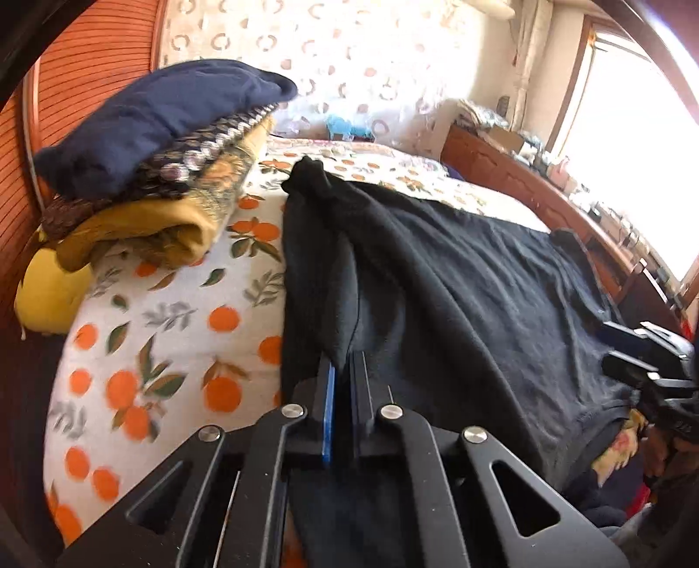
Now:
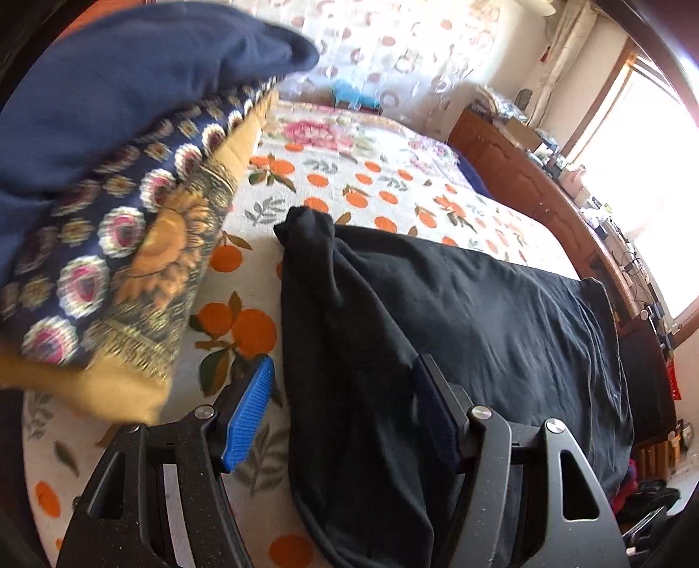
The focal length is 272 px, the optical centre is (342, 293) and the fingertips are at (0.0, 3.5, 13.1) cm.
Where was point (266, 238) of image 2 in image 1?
[275, 196]
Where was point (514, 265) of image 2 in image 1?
[467, 212]
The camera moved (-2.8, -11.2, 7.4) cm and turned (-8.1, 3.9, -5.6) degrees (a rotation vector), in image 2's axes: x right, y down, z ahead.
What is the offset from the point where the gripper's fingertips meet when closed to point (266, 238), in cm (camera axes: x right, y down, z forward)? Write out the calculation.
In image 1: (275, 196)
Lens distortion: too large to triangulate
Depth ≈ 17.5 cm
Right of the camera ≈ -5.1 cm
Down from the camera ≈ -3.7 cm
Offset = (right, down, depth) - fingertips = (-5.1, -3.7, 17.5) - (0.0, 3.5, 13.1) = (-5.1, -7.2, 4.4) cm
Between the fingers? no
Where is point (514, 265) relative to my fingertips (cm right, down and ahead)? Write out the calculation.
In image 1: (467, 212)
Lens distortion: too large to triangulate
Depth ≈ 25.5 cm
Right of the camera ≈ 19.0 cm
Down from the camera ≈ -3.0 cm
Offset = (right, down, depth) - fingertips = (19.0, -3.0, 25.5) - (0.0, 3.5, 13.1) = (19.0, -6.5, 12.4) cm
Between the fingers? no
